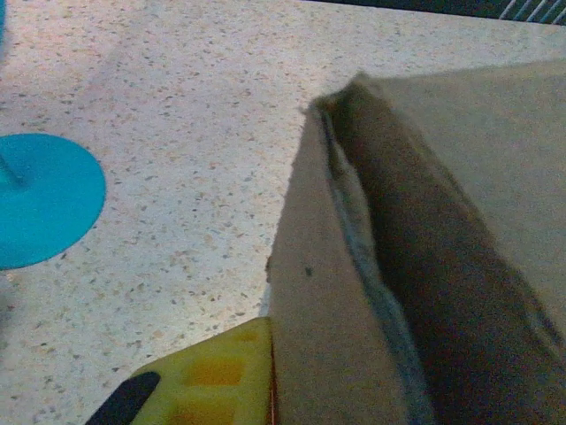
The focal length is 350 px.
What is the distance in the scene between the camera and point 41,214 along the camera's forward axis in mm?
159

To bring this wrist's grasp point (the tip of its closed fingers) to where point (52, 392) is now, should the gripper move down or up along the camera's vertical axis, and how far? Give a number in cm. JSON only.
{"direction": "down", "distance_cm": 3.5}

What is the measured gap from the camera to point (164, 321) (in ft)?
0.495

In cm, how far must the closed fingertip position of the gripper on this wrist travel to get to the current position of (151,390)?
4.2

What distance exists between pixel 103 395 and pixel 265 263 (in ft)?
0.285

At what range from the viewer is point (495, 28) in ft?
1.130

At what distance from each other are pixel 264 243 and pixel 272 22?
19.2 cm

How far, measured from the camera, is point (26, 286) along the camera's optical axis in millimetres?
146

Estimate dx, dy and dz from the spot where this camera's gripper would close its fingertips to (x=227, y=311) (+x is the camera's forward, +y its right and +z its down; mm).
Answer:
(65, -27, 11)

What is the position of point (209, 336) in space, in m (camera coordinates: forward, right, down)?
(0.152, -0.033, 0.055)

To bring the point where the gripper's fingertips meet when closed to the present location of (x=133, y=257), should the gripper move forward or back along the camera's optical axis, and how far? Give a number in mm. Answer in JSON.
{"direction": "forward", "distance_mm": 69}

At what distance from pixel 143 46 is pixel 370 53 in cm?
17.4

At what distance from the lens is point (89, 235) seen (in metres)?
0.162

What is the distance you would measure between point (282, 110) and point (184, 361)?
18.8cm

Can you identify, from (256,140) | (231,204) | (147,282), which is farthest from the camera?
(256,140)

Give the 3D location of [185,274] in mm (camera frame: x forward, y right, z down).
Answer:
(163, -46, 30)

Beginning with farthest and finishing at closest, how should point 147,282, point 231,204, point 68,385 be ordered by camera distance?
point 231,204 → point 147,282 → point 68,385

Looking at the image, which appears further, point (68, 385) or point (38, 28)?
point (38, 28)

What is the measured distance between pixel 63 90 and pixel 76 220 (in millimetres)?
89

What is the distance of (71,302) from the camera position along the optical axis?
147 millimetres

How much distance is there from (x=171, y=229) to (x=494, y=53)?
1.096 ft

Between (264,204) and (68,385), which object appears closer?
(68,385)

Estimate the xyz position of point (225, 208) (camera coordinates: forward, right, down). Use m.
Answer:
(0.184, -0.031, -0.002)

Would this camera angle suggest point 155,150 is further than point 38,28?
No

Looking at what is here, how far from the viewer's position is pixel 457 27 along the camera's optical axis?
33.1cm

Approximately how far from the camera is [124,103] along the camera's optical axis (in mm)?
204

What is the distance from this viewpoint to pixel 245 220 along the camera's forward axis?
183mm
